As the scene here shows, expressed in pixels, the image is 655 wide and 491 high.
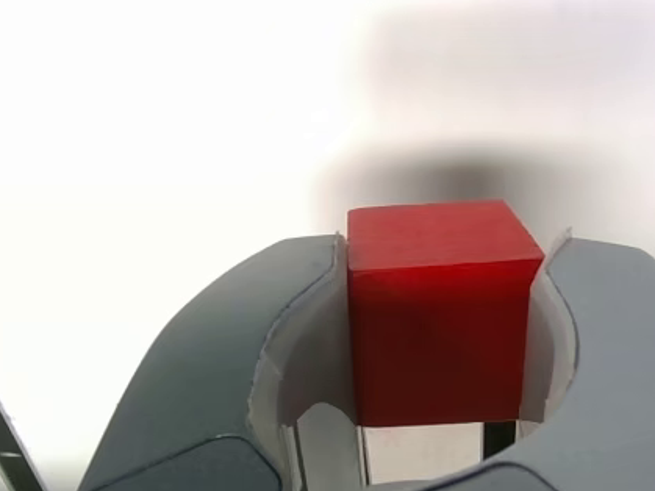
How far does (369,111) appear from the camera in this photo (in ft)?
0.786

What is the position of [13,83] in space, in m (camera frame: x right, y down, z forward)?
(-0.121, -0.062, 0.243)

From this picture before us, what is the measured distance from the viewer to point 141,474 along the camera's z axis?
0.071 m

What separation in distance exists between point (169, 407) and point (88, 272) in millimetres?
218

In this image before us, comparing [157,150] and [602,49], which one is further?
[157,150]

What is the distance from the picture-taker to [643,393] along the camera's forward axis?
0.220ft

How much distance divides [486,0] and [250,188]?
4.48 inches

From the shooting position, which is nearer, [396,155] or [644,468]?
[644,468]

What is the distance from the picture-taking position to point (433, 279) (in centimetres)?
11.1

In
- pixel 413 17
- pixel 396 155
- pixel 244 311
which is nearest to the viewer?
pixel 244 311

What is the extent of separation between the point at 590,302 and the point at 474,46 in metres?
0.166

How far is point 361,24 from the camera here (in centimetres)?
22.6

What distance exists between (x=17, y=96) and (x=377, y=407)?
0.202m

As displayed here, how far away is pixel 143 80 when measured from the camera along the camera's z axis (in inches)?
9.44

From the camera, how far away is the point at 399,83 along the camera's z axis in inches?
9.23

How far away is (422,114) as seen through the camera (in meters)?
0.239

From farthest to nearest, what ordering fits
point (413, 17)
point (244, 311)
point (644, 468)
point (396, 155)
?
point (396, 155)
point (413, 17)
point (244, 311)
point (644, 468)

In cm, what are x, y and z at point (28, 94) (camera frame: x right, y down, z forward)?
(-11.6, -5.8, 24.5)

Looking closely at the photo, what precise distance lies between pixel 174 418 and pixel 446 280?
0.055 metres

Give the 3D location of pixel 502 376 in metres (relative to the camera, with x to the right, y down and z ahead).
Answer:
(0.034, 0.025, 0.116)

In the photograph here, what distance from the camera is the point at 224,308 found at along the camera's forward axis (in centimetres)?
9.8

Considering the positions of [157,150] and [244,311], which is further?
[157,150]

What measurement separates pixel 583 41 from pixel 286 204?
0.421 feet
